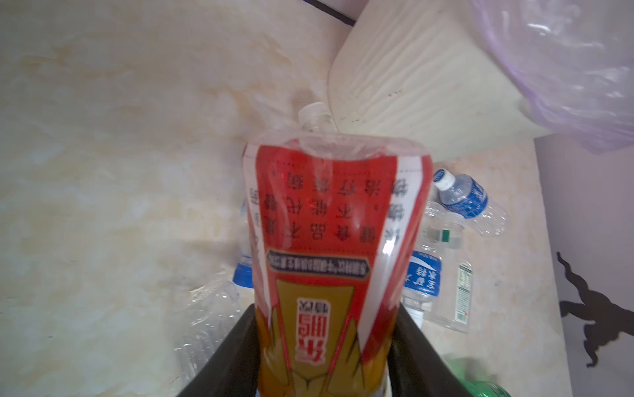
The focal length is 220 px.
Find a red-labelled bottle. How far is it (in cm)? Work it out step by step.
Location: (337, 220)
Edge pixels: (252, 263), (408, 263)
Size in the image = 408 − 252 = 156 px
True size ≈ 4.3 cm
Distance from the camera = focal length × true size / size in the image = 220 × 4.3 / 156 = 6.1 cm
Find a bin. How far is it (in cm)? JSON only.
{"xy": [428, 78], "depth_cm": 19.8}
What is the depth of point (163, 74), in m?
0.249
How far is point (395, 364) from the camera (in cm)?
8.2
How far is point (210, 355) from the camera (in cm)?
22.6
